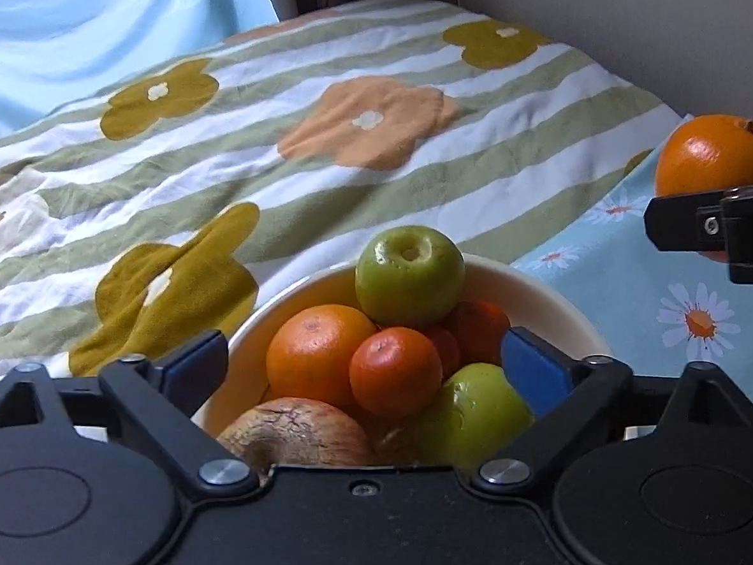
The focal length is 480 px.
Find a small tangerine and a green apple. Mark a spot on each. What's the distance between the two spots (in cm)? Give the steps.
Small tangerine: pixel (395, 370), depth ≈ 17.9 cm
Green apple: pixel (409, 277), depth ≈ 21.0 cm
Offset in the image plane ≈ 3.4 cm
Depth offset = 21.0 - 17.9 = 3.1 cm
Distance = √(offset in the image plane² + depth offset²) = √(3.4² + 3.1²) = 4.6 cm
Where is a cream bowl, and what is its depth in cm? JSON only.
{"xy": [539, 289], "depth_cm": 23.2}
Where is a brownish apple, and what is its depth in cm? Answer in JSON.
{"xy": [296, 433], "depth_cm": 16.1}
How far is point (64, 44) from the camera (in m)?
1.11
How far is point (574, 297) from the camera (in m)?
0.27
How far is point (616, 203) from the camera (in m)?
0.35
